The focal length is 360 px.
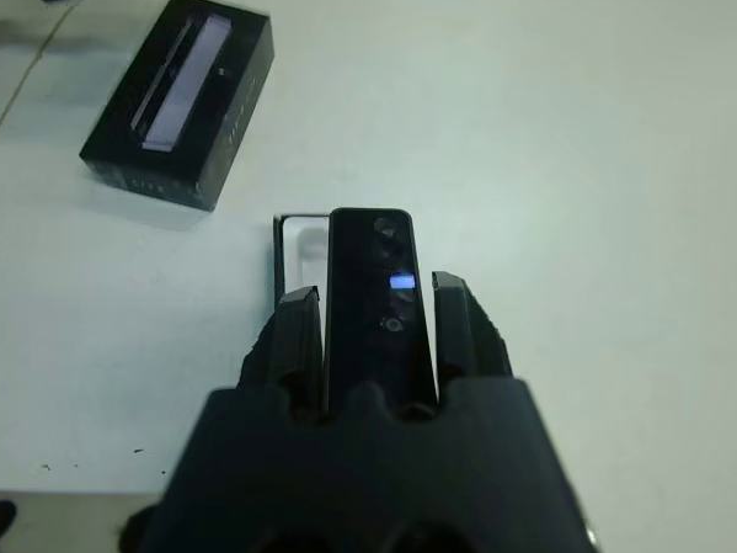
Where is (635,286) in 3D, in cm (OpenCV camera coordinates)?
(15.6, 0.6, 21.0)

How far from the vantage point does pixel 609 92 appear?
0.262 m

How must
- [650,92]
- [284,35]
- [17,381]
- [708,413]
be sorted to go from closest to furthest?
[17,381] < [708,413] < [284,35] < [650,92]

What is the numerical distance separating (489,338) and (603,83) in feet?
0.898

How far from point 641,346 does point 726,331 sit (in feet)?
0.205

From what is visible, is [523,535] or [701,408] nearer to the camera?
[523,535]

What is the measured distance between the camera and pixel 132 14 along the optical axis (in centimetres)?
22.8

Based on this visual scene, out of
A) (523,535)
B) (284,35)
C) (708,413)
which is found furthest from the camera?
(284,35)

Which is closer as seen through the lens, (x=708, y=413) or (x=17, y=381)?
(x=17, y=381)

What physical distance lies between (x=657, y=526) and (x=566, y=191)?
0.613 feet

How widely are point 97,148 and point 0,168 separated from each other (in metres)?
0.067

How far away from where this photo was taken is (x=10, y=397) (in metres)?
0.152

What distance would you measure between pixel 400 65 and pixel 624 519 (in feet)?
0.931

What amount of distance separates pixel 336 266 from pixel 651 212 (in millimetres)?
228

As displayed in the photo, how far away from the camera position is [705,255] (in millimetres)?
225

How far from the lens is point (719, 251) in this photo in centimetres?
22.7

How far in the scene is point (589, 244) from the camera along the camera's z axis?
216 millimetres

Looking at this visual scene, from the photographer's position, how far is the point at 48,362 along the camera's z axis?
15.8 cm

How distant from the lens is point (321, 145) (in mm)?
215

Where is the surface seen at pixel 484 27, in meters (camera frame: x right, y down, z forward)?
(0.081, -0.174, 0.266)

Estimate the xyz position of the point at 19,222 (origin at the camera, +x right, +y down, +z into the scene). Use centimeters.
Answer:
(-16.8, -2.6, 17.7)

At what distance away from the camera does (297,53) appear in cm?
23.5

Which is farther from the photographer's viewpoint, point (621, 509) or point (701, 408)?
point (701, 408)
